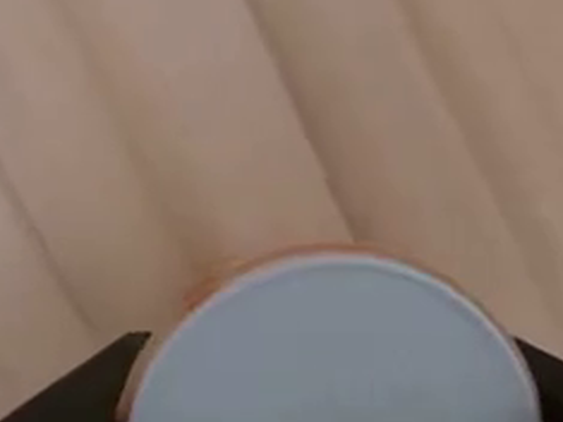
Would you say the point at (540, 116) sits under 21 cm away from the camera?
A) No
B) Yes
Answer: B) Yes
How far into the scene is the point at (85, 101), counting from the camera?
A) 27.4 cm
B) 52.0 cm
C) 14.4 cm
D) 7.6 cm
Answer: C) 14.4 cm
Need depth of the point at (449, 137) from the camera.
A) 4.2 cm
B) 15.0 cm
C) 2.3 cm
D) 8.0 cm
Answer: B) 15.0 cm
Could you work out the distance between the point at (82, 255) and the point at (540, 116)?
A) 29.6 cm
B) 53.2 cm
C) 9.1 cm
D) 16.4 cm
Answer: C) 9.1 cm
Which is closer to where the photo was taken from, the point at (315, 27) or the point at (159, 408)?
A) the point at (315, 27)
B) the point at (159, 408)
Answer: B) the point at (159, 408)
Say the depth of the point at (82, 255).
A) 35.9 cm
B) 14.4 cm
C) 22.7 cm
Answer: B) 14.4 cm
